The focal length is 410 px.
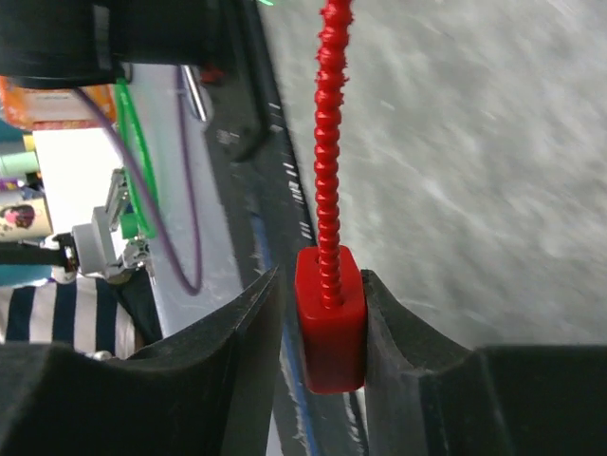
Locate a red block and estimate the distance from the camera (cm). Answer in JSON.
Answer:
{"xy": [332, 317], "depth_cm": 11.2}

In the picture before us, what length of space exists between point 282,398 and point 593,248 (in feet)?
0.823

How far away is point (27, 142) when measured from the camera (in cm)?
226.9

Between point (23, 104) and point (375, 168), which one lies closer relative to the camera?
point (375, 168)

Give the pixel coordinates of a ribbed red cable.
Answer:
(330, 142)

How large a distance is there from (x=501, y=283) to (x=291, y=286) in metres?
0.158

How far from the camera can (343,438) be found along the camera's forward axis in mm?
252

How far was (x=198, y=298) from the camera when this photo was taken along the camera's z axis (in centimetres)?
47.4

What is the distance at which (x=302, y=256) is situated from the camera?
0.427 feet

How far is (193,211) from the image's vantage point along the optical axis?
0.426m

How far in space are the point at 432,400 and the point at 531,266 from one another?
0.104 m

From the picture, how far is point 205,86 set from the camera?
327 millimetres

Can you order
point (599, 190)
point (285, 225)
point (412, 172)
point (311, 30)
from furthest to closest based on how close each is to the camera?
point (285, 225)
point (311, 30)
point (412, 172)
point (599, 190)

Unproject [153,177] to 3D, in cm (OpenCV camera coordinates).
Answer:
(-19.4, -6.6, 55.0)

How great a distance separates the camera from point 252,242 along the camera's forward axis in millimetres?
309

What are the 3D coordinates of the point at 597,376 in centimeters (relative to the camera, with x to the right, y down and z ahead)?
(2.3, 1.2, 3.0)

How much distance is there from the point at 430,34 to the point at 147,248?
2.068 ft

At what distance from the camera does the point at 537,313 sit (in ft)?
0.428

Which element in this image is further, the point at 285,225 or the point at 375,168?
the point at 285,225
